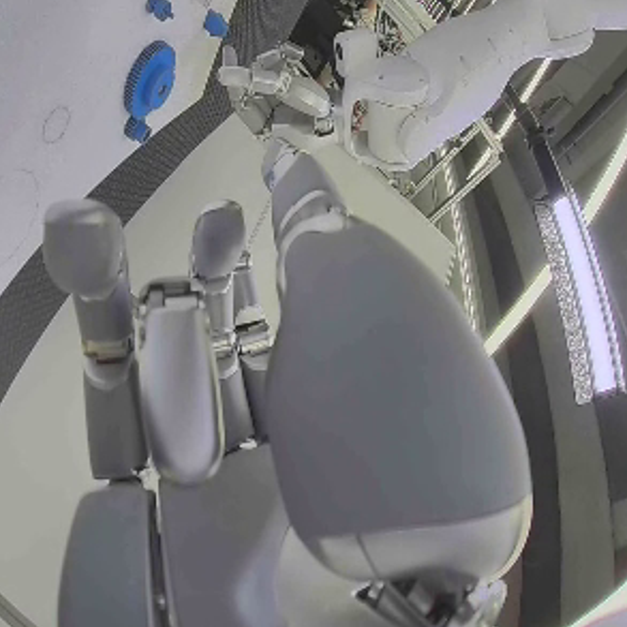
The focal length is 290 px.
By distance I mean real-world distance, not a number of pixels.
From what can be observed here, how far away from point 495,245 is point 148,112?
2.916 meters

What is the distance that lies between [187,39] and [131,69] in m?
0.084

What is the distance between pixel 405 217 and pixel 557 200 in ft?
2.477

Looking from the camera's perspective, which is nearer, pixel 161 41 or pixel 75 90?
pixel 75 90

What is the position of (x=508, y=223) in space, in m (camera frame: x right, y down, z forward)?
(1.856, -0.634, 2.331)

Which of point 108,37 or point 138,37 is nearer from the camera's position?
point 108,37

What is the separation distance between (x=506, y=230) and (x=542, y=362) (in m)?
1.029

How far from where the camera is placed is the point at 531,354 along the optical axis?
2.115 m

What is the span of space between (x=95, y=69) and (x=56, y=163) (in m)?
0.065

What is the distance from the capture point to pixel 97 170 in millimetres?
217

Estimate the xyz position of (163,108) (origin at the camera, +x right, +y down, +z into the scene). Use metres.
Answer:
(-0.176, -0.188, 0.274)

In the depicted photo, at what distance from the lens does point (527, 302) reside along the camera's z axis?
1.456 m

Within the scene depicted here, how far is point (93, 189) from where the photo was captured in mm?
235

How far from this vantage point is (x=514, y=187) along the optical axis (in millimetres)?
2291

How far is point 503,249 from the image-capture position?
2339 mm

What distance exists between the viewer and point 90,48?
12.2 cm

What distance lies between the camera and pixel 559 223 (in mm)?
518

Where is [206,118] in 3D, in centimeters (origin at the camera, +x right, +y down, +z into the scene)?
(-19.7, -28.2, 45.6)

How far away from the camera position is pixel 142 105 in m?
0.207

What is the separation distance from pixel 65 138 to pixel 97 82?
0.135ft
